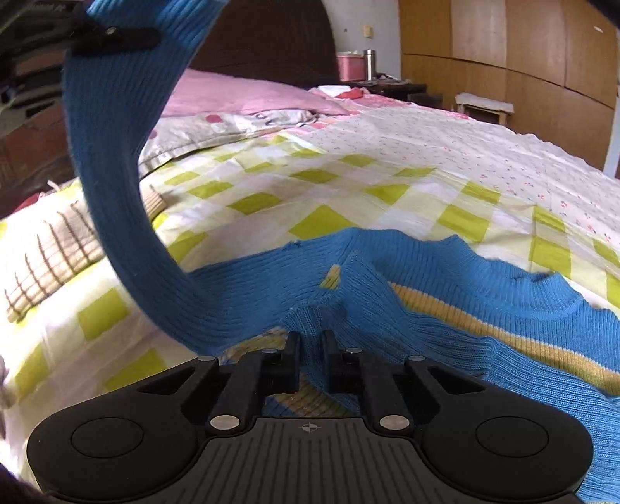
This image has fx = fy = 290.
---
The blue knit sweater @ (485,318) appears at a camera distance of 7 inches.
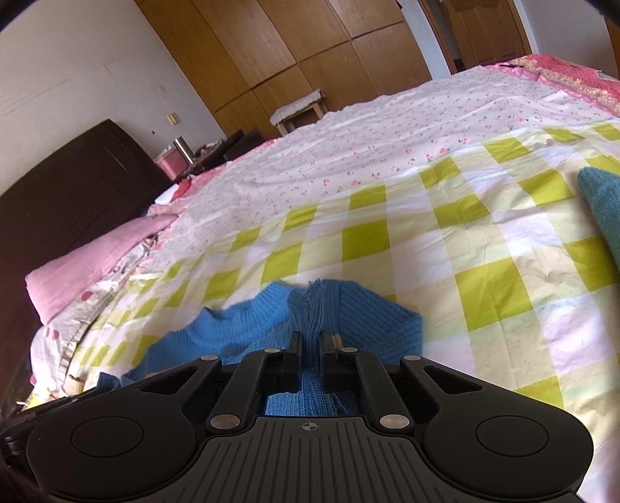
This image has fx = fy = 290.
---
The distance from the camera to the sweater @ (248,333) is 12 inches.
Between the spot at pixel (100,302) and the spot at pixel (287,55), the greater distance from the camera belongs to the spot at pixel (287,55).
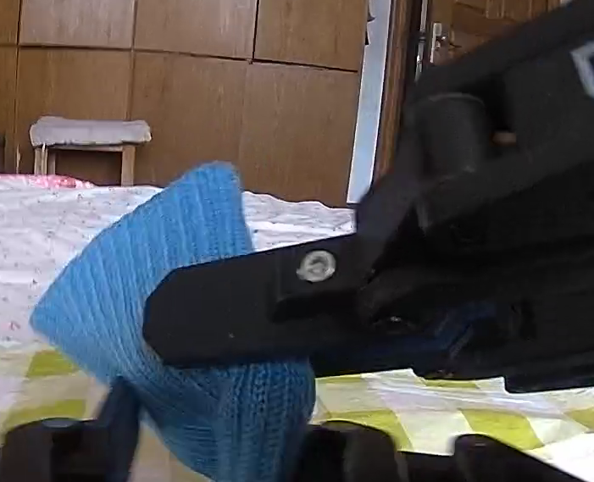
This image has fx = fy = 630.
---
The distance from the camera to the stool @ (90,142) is 73 inches.
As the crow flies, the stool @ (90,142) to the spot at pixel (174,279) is 74 inches.
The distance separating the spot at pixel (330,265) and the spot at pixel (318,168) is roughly 91 inches.
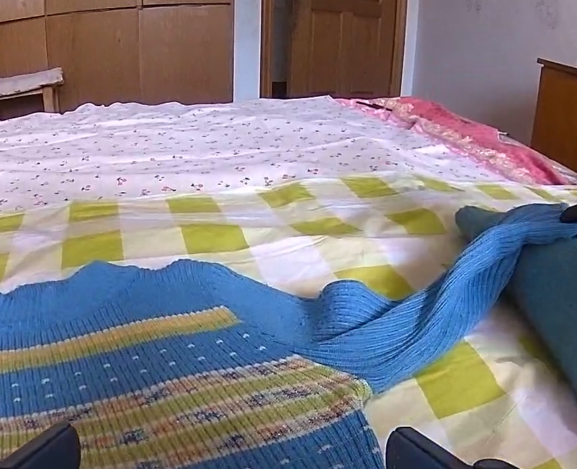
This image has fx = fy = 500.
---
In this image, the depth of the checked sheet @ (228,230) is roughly 19 inches.
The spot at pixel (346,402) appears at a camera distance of 11 inches.
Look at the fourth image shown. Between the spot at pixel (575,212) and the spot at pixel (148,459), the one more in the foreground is the spot at pixel (148,459).
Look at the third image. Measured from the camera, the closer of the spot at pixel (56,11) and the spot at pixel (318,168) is the spot at pixel (56,11).
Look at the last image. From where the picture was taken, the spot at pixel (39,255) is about 16 inches away.
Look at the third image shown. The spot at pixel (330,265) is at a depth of 4 inches.
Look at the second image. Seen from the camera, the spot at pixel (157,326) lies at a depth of 16 inches.
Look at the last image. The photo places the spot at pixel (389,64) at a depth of 121 inches.
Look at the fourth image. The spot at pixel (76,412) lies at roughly 10 inches from the camera.
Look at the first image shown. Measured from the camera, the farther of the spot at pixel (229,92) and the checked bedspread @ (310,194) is the spot at pixel (229,92).
